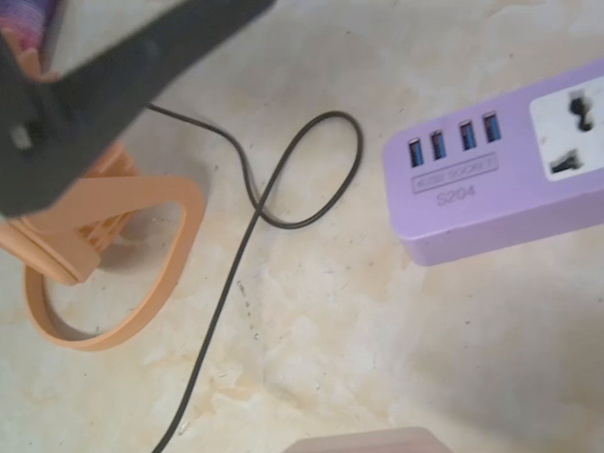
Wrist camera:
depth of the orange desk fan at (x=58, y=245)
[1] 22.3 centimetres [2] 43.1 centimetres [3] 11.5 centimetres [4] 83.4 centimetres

1

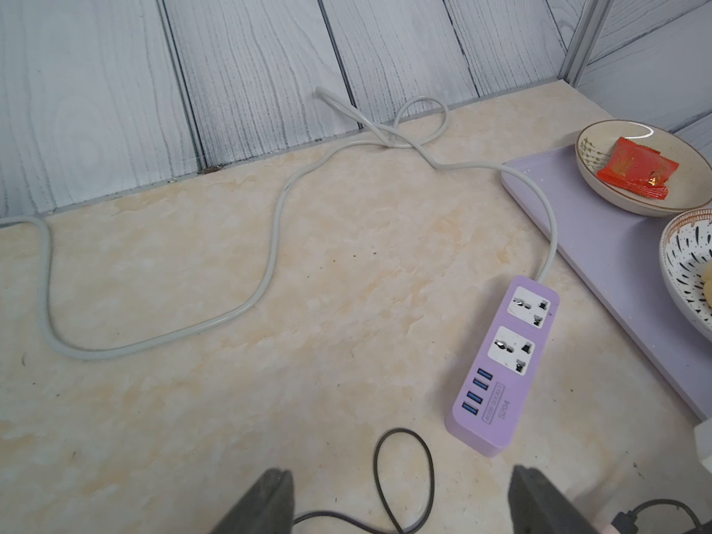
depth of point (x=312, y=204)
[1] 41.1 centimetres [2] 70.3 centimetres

1

